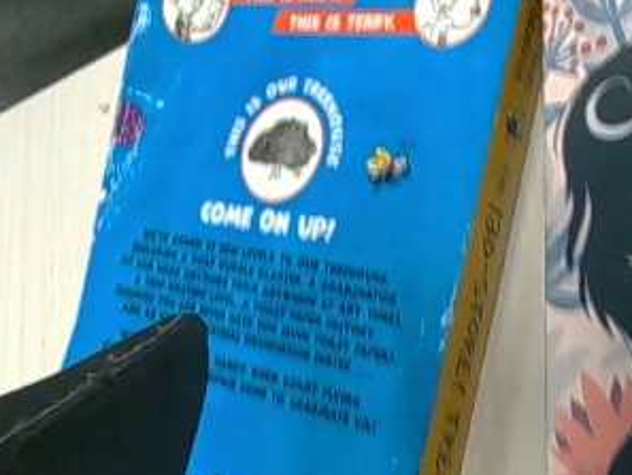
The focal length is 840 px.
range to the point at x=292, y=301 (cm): 22.6
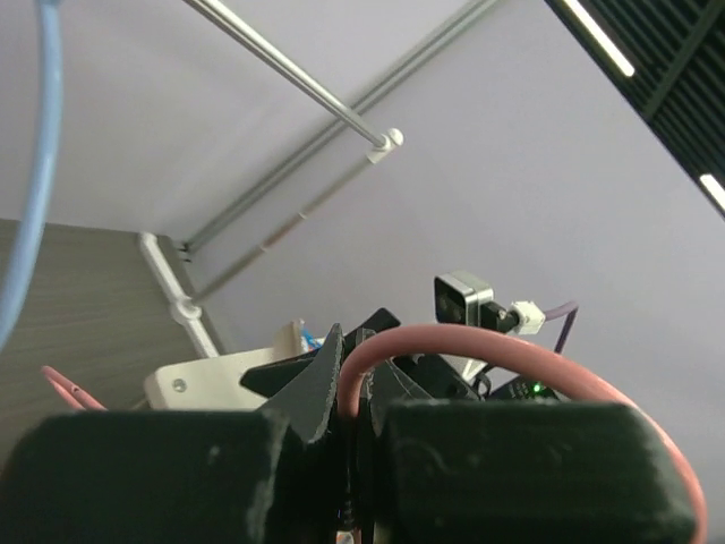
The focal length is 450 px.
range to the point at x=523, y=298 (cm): 83.2
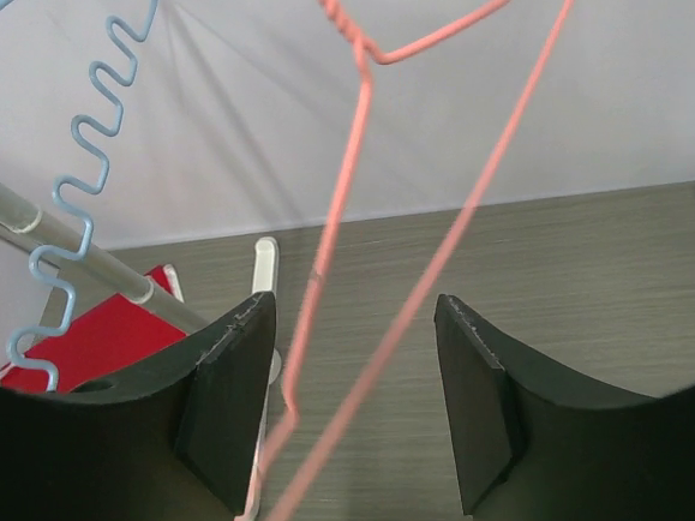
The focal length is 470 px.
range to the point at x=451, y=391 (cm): 12.6
